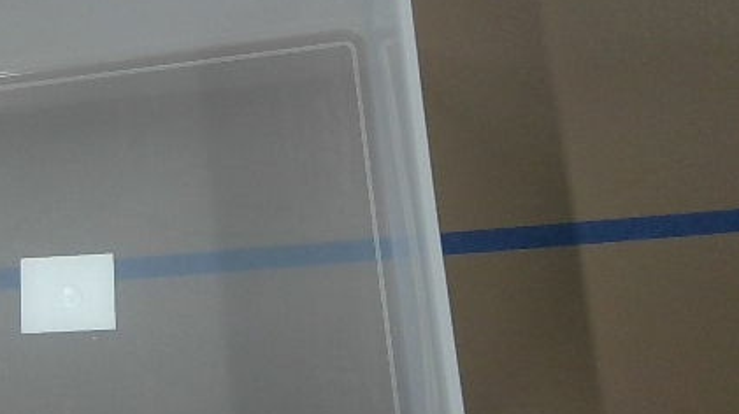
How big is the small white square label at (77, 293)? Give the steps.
Physical size: about 4.6 cm
Opposite edges: (20, 295), (115, 292)
Size in the image = sqrt((115 - 20)^2 + (295 - 292)^2) = 95 px
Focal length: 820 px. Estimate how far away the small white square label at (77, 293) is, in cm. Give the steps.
Distance from the camera = focal length * physical size / size in the image = 820 * 4.6 / 95 = 39.7 cm
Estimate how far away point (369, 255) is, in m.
0.37
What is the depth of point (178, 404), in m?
0.37
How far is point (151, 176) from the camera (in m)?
0.39
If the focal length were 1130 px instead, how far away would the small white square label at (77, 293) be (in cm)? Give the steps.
Distance from the camera = focal length * physical size / size in the image = 1130 * 4.6 / 95 = 54.7 cm
